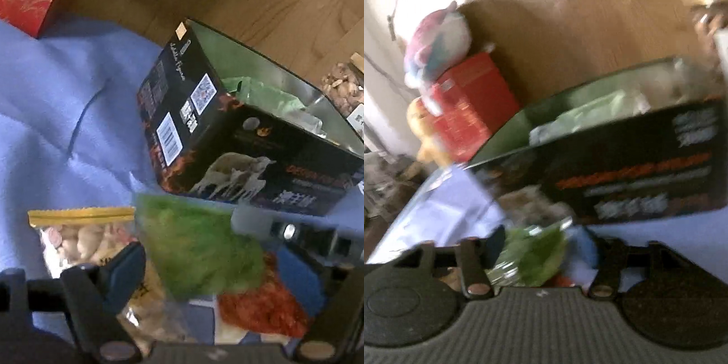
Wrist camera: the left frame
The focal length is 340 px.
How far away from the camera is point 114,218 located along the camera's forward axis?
16.6 cm

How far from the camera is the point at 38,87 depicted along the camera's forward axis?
21.6cm

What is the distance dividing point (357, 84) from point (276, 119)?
0.240m

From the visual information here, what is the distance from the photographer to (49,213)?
0.155 m

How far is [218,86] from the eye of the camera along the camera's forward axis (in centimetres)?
18.8

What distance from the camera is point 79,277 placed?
92 mm

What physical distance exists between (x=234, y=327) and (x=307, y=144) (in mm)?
133

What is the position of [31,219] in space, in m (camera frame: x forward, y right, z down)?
(0.154, -0.074, 0.019)

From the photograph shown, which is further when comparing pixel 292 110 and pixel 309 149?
pixel 292 110

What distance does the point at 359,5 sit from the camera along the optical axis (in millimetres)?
351

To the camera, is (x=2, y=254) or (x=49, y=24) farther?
(x=49, y=24)

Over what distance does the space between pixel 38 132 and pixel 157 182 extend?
0.085 m

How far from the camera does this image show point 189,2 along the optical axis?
36.6 centimetres

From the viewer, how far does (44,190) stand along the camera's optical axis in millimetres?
172

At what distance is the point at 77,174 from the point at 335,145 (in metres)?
0.184

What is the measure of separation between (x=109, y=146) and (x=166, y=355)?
17.6cm

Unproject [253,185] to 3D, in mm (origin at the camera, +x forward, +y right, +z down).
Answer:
(246, 52, 3)

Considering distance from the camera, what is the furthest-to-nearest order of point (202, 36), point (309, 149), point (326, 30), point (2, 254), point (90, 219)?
point (326, 30) > point (202, 36) > point (309, 149) > point (90, 219) > point (2, 254)

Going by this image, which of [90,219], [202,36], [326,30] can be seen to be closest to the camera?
[90,219]

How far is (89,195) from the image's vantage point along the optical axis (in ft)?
0.619

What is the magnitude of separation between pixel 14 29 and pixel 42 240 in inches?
7.47

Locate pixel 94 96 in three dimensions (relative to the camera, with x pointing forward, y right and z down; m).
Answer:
(0.242, -0.066, -0.063)

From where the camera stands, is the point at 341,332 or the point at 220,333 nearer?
the point at 341,332
